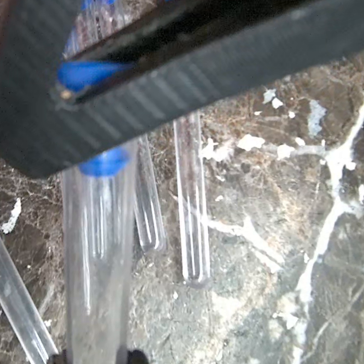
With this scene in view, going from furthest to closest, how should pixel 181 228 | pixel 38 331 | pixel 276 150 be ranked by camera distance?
1. pixel 276 150
2. pixel 181 228
3. pixel 38 331

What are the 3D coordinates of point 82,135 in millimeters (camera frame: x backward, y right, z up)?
(-59, -17, 7)

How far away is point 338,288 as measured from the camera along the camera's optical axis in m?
0.235

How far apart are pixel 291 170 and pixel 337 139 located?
0.034m

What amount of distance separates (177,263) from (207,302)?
2.6cm

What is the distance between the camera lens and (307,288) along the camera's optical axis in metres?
0.230

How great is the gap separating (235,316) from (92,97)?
184 mm

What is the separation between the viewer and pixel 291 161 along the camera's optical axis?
0.237 m

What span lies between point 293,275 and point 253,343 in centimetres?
4.2

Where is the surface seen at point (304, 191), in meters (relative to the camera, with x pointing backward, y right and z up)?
(-0.237, 0.066, -0.004)

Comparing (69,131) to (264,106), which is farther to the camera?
(264,106)

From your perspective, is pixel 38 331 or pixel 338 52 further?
pixel 38 331

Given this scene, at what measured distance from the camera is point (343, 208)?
0.792 feet

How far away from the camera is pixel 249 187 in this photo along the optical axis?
228 mm

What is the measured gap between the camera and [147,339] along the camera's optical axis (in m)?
0.203

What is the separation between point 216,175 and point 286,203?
0.043 metres

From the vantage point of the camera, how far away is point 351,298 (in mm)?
236

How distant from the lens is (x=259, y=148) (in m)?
0.233

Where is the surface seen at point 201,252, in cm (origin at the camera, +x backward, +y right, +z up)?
(-20.8, 0.8, -3.5)

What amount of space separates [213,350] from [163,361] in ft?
0.089

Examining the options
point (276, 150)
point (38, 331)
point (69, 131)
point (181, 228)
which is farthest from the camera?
point (276, 150)

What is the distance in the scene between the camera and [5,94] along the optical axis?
2.06 inches
